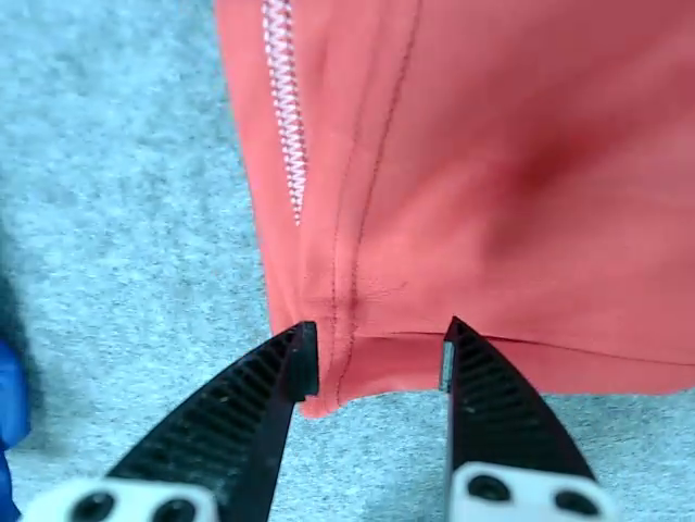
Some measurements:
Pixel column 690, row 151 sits 13.2 cm from the camera.
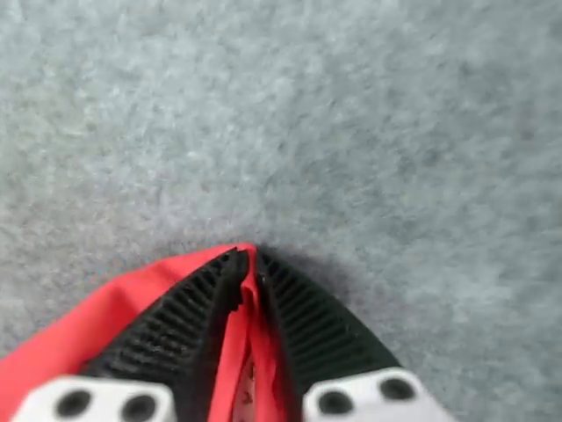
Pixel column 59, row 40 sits 13.8 cm from the camera.
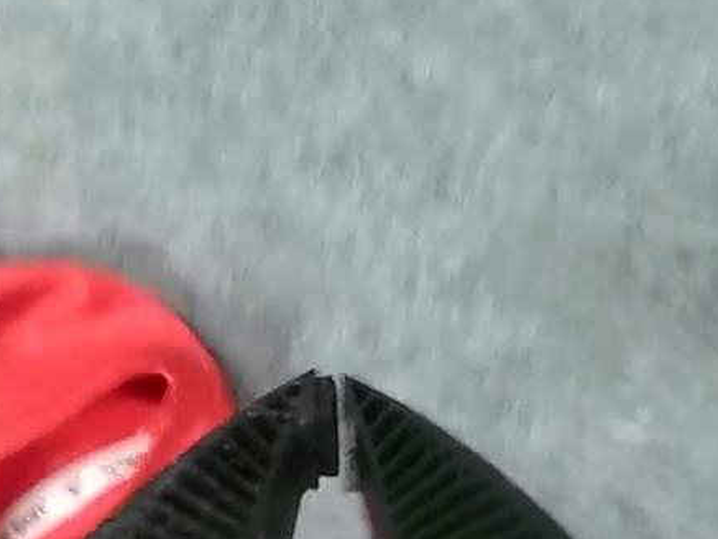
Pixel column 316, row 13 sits 18.4 cm from the camera.
